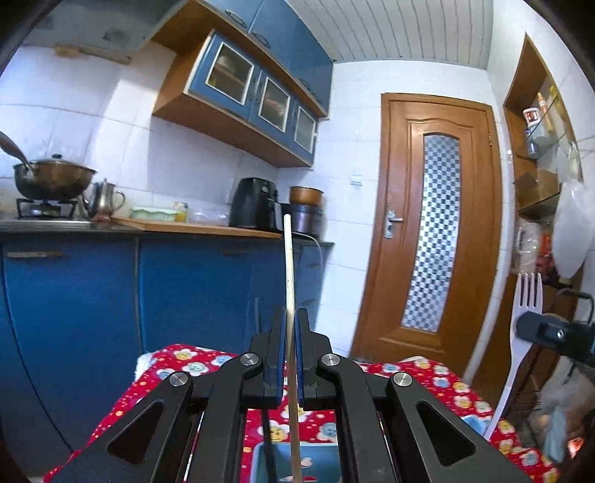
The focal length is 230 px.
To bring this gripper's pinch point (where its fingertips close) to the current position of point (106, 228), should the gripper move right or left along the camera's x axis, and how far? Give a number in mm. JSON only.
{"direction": "left", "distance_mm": 423}

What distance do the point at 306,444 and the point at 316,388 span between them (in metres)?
0.097

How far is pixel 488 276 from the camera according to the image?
1019mm

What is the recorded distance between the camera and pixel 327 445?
11.4cm

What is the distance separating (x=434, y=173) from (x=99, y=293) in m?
1.686

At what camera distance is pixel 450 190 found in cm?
114.4

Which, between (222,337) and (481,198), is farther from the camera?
(481,198)

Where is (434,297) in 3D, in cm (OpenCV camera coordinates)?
(87.8, 26.5, 121.3)

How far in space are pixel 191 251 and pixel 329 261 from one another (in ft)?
3.543

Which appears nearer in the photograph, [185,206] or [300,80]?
[185,206]

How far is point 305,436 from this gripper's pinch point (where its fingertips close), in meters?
0.206

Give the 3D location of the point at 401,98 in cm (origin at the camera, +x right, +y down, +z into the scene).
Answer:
(78.2, -112.4, 123.5)

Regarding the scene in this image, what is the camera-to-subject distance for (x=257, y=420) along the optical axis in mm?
234

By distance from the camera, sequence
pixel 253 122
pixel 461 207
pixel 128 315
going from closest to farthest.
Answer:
1. pixel 128 315
2. pixel 253 122
3. pixel 461 207

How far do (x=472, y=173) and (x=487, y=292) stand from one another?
2.457 feet

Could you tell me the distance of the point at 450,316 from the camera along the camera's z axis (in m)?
1.150

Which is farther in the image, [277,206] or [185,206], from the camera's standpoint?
[277,206]

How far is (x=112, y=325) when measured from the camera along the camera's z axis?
426mm

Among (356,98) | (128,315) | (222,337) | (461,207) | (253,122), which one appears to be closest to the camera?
(128,315)

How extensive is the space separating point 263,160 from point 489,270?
5.580 ft

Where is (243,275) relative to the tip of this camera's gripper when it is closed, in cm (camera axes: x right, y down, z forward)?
(-18.5, 4.2, 71.6)

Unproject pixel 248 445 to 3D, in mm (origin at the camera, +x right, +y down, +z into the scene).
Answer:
(-49, 215, 189)

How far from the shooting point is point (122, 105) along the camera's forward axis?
0.649 metres

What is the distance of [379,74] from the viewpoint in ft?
4.238

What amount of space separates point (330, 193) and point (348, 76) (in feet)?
3.432

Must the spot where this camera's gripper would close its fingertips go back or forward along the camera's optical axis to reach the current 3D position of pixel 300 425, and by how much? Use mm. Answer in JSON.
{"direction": "forward", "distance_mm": 105}

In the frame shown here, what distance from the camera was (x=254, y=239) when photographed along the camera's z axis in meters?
0.870
